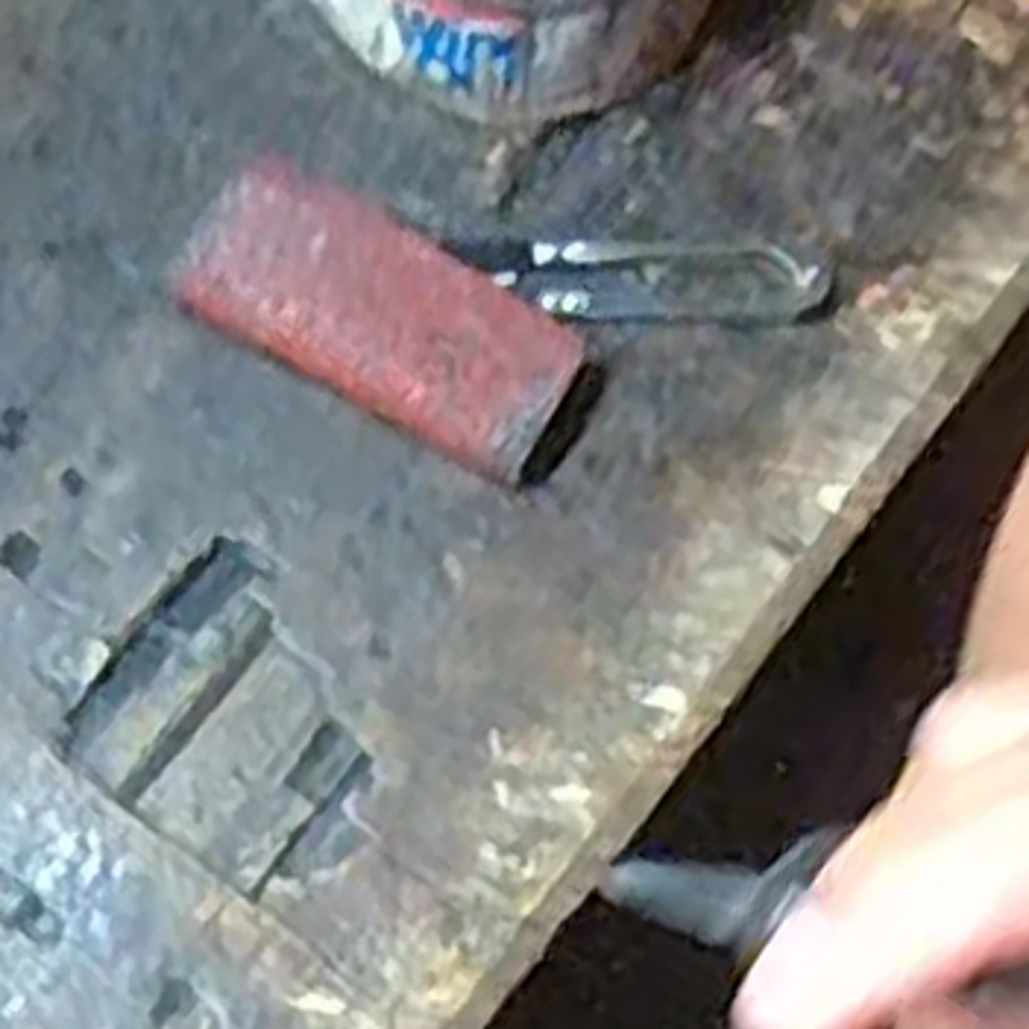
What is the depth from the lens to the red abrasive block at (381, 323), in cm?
42.8
